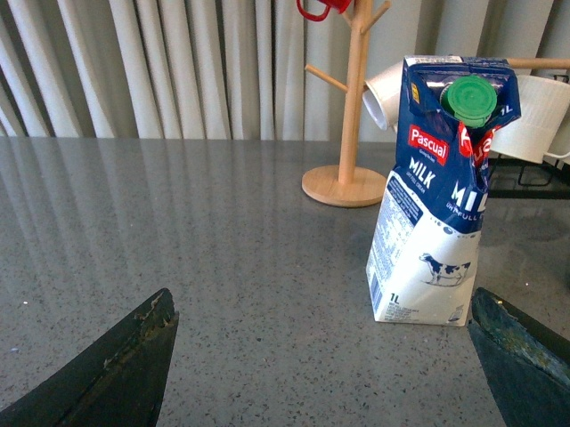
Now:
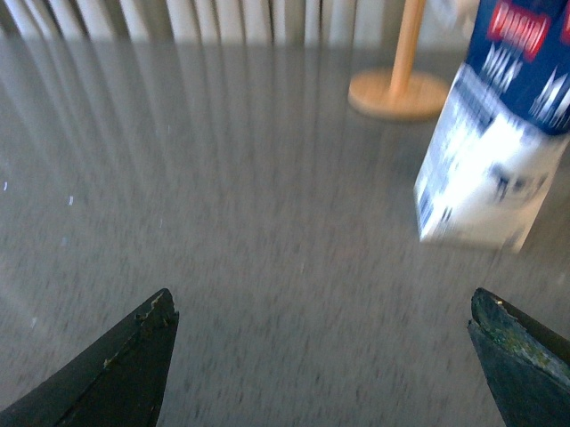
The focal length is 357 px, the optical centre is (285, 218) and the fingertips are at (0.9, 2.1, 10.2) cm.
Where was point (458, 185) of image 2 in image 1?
[399, 273]
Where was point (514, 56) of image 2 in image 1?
[428, 166]
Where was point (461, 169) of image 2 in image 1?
[400, 258]
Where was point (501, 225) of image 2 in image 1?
[442, 305]
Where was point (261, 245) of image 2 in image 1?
[223, 337]
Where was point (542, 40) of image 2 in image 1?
[446, 156]
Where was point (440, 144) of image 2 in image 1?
[381, 235]
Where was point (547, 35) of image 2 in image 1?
[448, 153]
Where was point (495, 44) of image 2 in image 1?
[414, 157]
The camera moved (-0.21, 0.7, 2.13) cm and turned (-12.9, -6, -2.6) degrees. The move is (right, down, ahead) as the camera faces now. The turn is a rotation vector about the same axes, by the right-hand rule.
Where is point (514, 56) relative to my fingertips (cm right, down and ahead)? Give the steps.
Same point in image 1: (428, 166)
Lens distortion: small, but the shift is too small to rely on once the turn is undone
Depth by eye ≈ 19.1 cm
Right of the camera ≈ 12.4 cm
Down from the camera ≈ -8.8 cm
Offset = (right, down, depth) - fingertips = (12.4, -8.8, 19.1) - (0.9, 2.1, 10.2) = (11.5, -10.9, 8.9) cm
Is that point where the fingertips would close? no
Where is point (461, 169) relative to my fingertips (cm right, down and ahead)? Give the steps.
Same point in image 1: (400, 258)
Lens distortion: small
Without the rotation = (400, 258) rotated by (12.9, 6, 2.6) degrees = (443, 183)
Parallax in x = 443 - 461 = -18 px
Pixels from centre = 443 - 285 = 158 px
Depth = (focal length × move right - pixels from centre × move ahead) / parallax = (357 × (-0.21) - 158 × 2.13) / (-18) = (-74.97 - 336.54) / (-18) = -411.51 / (-18) = 22.9 cm
Right of the camera = (x - centre x) × depth / focal length = (461 - 285) × 22.9 / 357 = 11.3 cm
Down from the camera = (y - centre y) × depth / focal length = (169 - 218) × 22.9 / 357 = -3.1 cm
Offset = (right, down, depth) - fingertips = (11.3, -3.1, 22.9) - (0.9, 2.1, 10.2) = (10.4, -5.2, 12.7) cm
Is that point where the fingertips would close? no
